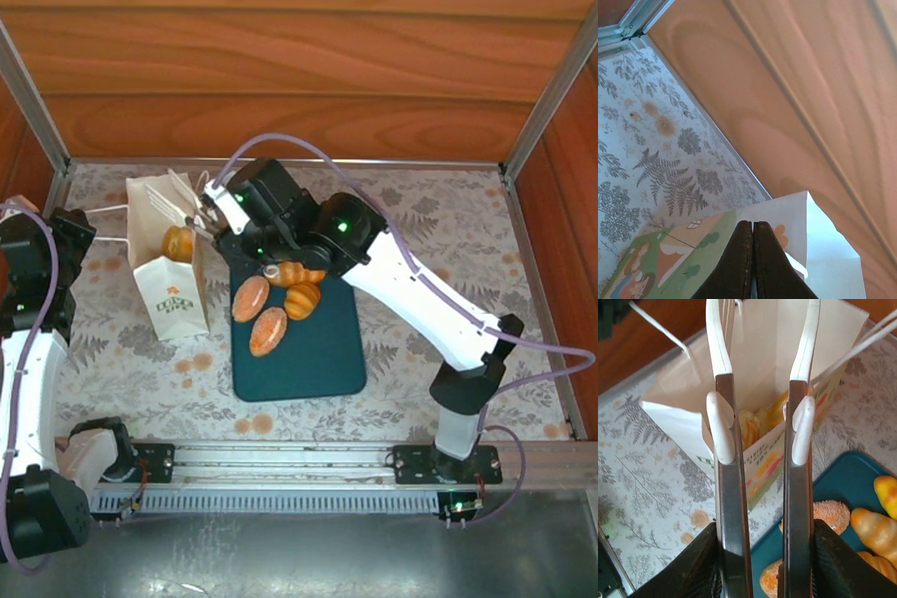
To center the gripper on the sugared roll located at [834, 514], go left or right? right
how much further does the gripper need to advance to be level with the sugared roll located at [834, 514]
Answer in centimeters. No need to be exact. 22 centimeters
